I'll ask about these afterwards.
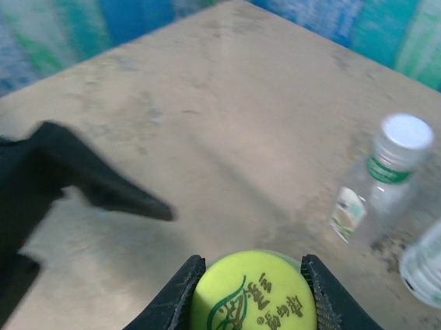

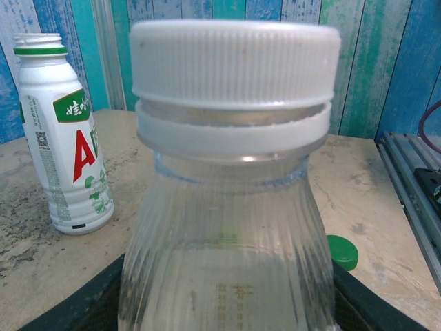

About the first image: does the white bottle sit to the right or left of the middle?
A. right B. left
A
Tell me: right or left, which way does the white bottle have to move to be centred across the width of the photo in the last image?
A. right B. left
A
